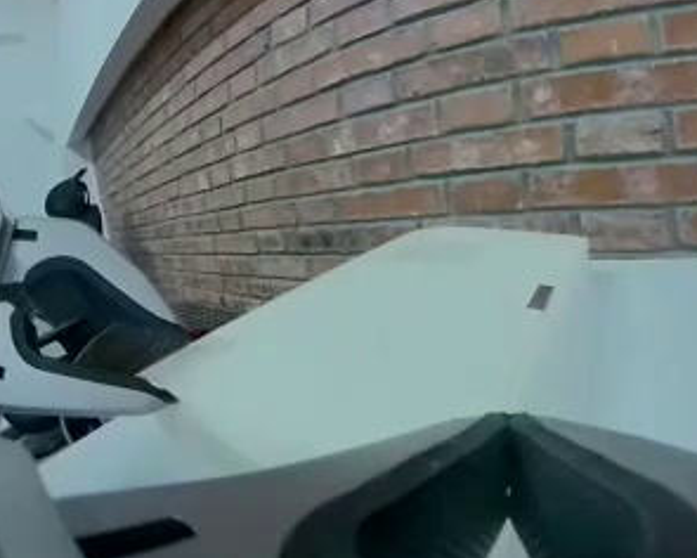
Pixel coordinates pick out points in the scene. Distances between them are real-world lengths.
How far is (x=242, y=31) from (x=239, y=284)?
0.624 metres

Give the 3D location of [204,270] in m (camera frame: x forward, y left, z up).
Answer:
(1.197, 0.454, 0.021)

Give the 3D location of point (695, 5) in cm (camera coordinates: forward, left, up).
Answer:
(18.4, -33.2, 29.9)

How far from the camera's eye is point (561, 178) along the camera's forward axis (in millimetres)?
369

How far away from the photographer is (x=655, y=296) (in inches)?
10.13

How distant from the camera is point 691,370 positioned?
0.169 metres

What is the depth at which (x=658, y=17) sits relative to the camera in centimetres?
22.0

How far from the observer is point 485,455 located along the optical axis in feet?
0.286

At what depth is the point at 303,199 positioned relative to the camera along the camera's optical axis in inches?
28.72

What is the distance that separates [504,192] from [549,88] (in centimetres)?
15.0

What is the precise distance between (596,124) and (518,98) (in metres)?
0.107

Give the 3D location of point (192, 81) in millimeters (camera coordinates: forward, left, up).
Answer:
(931, 453, 499)

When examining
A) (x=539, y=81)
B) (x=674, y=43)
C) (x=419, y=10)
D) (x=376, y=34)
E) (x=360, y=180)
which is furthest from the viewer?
(x=360, y=180)

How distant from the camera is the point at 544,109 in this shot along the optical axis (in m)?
0.354

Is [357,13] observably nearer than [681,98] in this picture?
No

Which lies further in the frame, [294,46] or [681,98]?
[294,46]

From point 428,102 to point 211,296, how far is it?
983 millimetres

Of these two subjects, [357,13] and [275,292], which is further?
[275,292]

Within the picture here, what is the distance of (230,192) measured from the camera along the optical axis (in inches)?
36.48

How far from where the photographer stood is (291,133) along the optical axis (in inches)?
27.39

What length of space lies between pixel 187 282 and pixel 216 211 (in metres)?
0.442

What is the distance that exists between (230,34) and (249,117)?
0.207 metres

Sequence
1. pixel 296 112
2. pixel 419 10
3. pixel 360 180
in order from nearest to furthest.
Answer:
pixel 419 10, pixel 360 180, pixel 296 112
